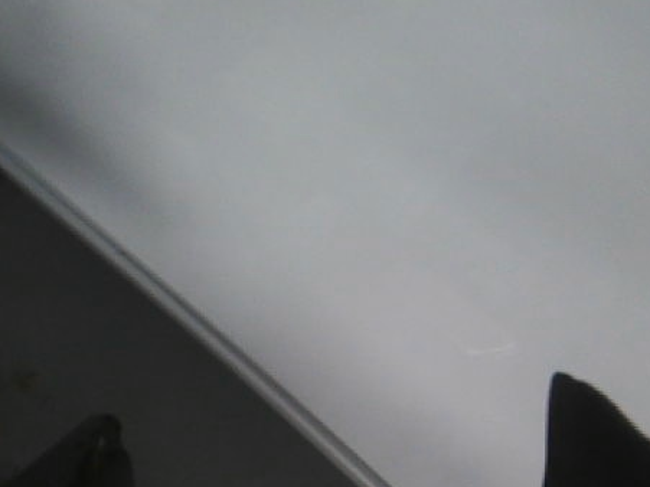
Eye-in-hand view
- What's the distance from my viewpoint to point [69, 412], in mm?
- Around 1126 millimetres.
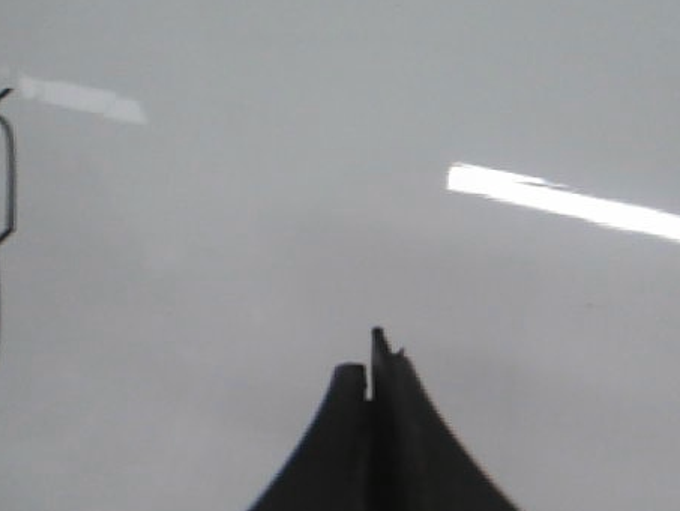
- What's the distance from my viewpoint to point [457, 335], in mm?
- Around 338 millimetres.
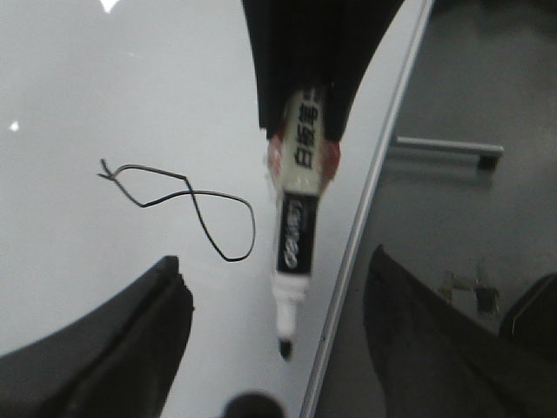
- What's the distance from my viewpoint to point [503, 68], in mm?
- Around 1440 millimetres.
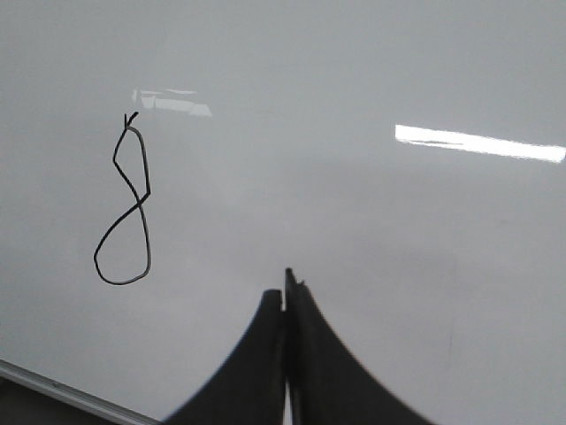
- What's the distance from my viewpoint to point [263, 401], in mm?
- Around 66 millimetres.
